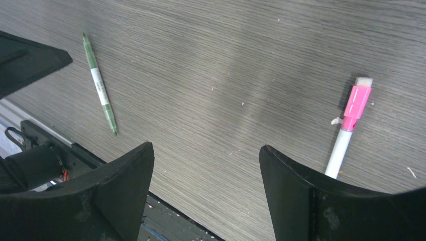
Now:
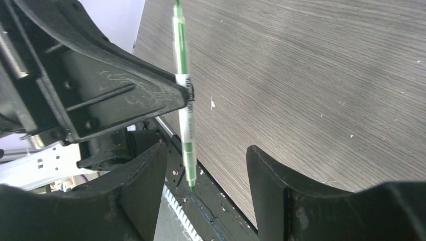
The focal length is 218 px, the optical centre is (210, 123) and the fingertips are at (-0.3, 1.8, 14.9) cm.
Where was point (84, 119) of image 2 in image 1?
out of view
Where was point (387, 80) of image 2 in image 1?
[258, 42]
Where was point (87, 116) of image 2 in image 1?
out of view
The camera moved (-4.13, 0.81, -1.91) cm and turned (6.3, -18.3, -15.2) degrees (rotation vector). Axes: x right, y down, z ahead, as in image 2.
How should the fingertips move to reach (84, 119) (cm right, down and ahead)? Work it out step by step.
Match in image 1: out of view, so can't triangulate
Depth ≈ 14.9 cm
Right of the camera = (x - centre x) · depth / focal length = (84 - 210) · 14.9 / 218 = -8.6 cm
Down from the camera = (y - centre y) · depth / focal length = (119 - 123) · 14.9 / 218 = -0.3 cm
Offset = (right, down, depth) - fingertips = (-8.6, -0.3, 14.9) - (-0.3, 1.8, 14.9) = (-8.3, -2.1, 0.0) cm
Is that point where the fingertips would close? no
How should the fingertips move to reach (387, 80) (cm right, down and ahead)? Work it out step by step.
Match in image 1: (258, 42)
Lens distortion: small, but the parallax is too slight for a reliable depth
Depth ≈ 18.9 cm
Right of the camera ≈ 15.6 cm
Down from the camera ≈ -3.8 cm
Offset = (right, down, depth) - fingertips = (15.6, -3.8, 18.9) - (-0.3, 1.8, 14.9) = (15.9, -5.6, 4.0) cm
Is that point where the fingertips would close? no
